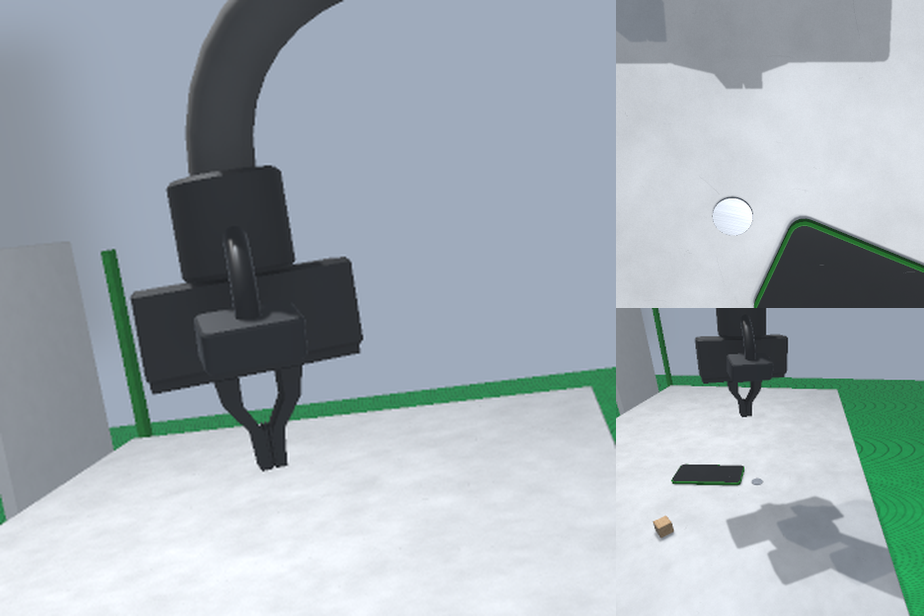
The distance between the lens and the coin located at x=733, y=216 is 25.8 cm.
Along the camera's viewing axis, the phone located at x=879, y=305 is 26.1 cm out.
The camera is separated from the spot at pixel x=766, y=185 by 25.5 cm.
The camera is separated from the spot at pixel x=854, y=159 by 24.9 cm.
The spot at pixel x=906, y=171 has a depth from the camera of 24.9 cm.
The camera depth at the spot at pixel x=830, y=156 is 24.9 cm.
